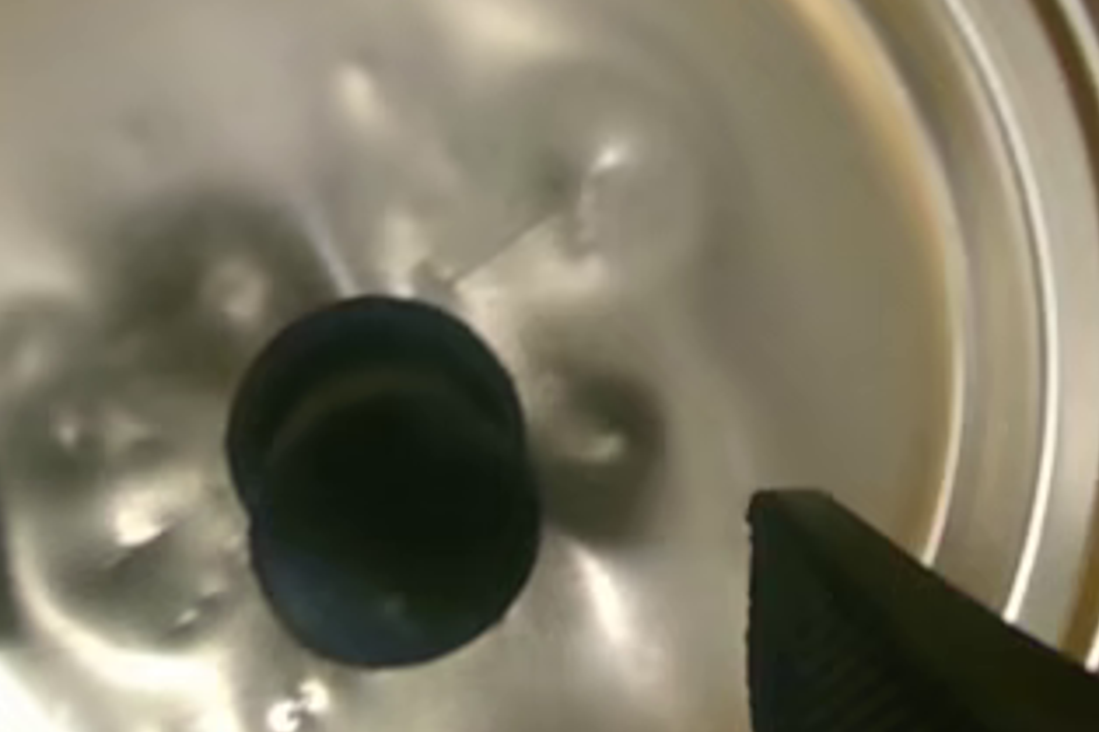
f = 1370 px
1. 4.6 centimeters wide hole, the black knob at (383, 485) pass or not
yep
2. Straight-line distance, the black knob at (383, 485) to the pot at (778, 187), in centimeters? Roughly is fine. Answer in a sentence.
Going straight from the black knob at (383, 485) to the pot at (778, 187) covers 6 centimeters.
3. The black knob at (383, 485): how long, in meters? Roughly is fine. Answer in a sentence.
The length of the black knob at (383, 485) is about 0.03 meters.
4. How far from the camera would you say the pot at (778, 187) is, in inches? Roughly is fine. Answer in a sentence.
Looking through the camera, the pot at (778, 187) is about 5 inches away.
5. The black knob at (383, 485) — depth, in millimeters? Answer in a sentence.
From the lens, the black knob at (383, 485) is about 105 millimeters away.
